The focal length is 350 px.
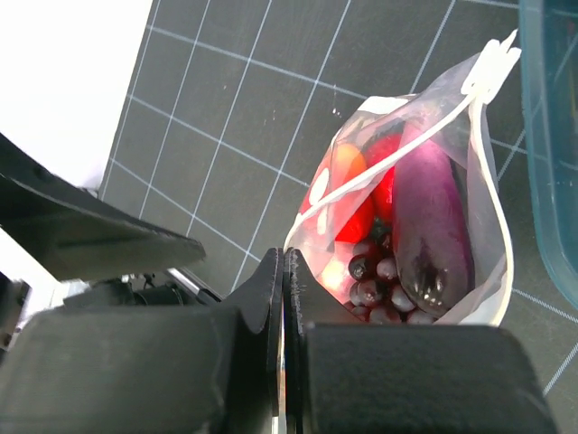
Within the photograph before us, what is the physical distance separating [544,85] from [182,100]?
0.426 m

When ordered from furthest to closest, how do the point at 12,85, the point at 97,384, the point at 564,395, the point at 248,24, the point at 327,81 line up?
1. the point at 12,85
2. the point at 248,24
3. the point at 327,81
4. the point at 564,395
5. the point at 97,384

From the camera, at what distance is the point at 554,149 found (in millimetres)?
283

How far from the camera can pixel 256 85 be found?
433mm

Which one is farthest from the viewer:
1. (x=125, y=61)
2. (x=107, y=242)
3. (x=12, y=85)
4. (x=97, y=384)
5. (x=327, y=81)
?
(x=125, y=61)

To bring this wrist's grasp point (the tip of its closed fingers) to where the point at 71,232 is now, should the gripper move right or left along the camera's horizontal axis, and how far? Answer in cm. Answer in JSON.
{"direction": "left", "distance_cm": 9.5}

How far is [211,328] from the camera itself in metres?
0.034

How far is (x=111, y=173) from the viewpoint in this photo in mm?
588

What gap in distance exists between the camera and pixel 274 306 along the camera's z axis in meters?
0.086

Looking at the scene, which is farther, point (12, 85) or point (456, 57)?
point (12, 85)

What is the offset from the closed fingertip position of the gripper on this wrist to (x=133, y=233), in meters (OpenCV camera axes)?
(-0.071, -0.010, 0.015)

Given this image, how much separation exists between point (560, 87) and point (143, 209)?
1.724ft

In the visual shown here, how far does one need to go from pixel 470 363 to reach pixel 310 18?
1.421 feet

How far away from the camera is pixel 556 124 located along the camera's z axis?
0.282 meters

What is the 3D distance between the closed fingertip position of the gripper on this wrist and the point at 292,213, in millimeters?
260

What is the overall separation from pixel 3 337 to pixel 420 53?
37.3cm

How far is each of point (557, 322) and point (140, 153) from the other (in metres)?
0.552

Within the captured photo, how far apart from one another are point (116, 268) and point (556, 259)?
259mm

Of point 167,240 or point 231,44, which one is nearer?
point 167,240

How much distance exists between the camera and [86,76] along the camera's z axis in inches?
21.88

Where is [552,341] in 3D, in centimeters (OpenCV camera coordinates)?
(21.3, 10.1, 28.4)

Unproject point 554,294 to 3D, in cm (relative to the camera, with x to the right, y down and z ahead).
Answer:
(21.4, 6.3, 28.3)

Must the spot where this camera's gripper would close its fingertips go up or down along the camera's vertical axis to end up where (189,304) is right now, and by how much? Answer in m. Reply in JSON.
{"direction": "down", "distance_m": 0.101}

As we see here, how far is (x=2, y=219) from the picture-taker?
0.472ft

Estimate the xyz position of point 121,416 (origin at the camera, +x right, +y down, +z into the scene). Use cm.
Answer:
(-1.4, 1.6, 2.9)

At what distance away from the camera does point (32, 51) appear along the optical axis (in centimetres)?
49.1

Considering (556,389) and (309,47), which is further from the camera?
(309,47)
